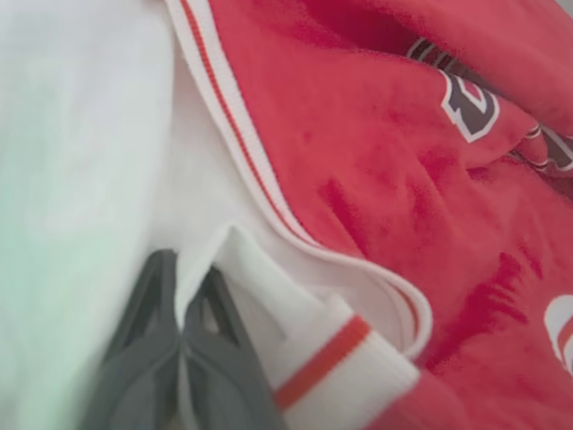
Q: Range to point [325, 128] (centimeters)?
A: It's about 14.5 centimeters away.
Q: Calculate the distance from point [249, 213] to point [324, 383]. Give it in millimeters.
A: Around 41 millimeters, point to point.
